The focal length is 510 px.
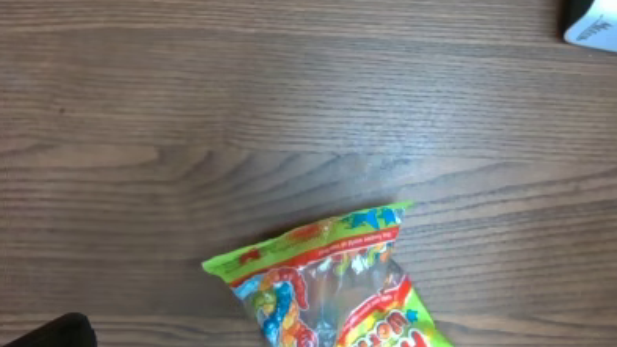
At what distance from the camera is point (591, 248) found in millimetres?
389

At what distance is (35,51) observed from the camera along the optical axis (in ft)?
1.273

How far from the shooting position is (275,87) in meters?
0.389

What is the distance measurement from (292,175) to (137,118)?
0.121 metres

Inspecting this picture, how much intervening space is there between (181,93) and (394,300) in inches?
8.54

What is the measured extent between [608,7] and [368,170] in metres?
0.205

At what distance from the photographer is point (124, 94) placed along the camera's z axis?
38.8cm

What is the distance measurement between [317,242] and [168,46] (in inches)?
7.30

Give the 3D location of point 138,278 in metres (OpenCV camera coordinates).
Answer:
(-0.122, 0.077, 0.386)

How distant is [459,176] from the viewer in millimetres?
389

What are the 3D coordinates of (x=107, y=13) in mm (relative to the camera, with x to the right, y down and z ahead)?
(-147, -119, 389)

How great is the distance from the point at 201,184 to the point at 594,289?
0.319 m

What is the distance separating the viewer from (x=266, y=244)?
1.130ft

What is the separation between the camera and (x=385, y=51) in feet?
1.279

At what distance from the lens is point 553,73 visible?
391 mm

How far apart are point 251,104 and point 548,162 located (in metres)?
0.237

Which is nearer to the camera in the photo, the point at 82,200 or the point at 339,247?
the point at 339,247

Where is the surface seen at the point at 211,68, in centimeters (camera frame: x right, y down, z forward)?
(-7.2, -7.9, 38.9)

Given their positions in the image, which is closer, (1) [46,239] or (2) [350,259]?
(2) [350,259]

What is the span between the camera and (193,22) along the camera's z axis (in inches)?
15.32

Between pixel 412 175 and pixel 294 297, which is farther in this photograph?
pixel 412 175
